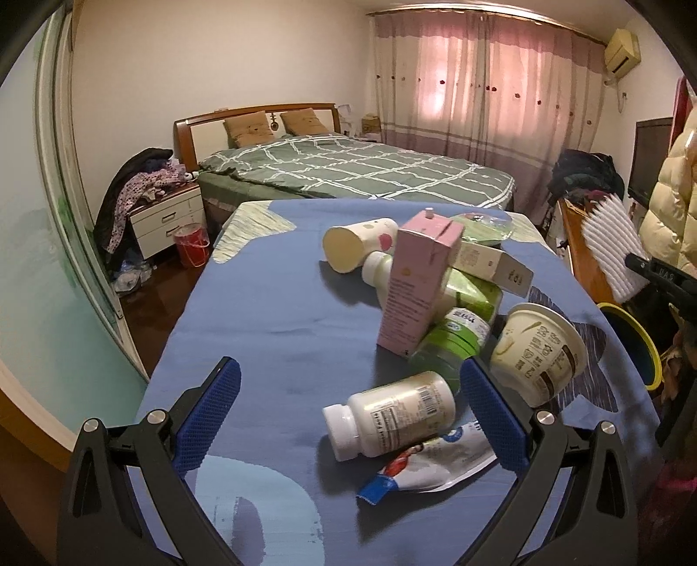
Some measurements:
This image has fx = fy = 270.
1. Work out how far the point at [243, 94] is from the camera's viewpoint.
1.87 meters.
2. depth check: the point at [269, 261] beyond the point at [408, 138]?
No.
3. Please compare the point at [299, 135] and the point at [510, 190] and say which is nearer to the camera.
The point at [510, 190].
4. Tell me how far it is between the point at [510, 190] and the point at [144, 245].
2.64 meters.
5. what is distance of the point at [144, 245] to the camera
1.49 meters.
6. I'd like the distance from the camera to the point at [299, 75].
2.16 meters.
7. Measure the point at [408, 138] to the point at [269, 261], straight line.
3.29 meters.
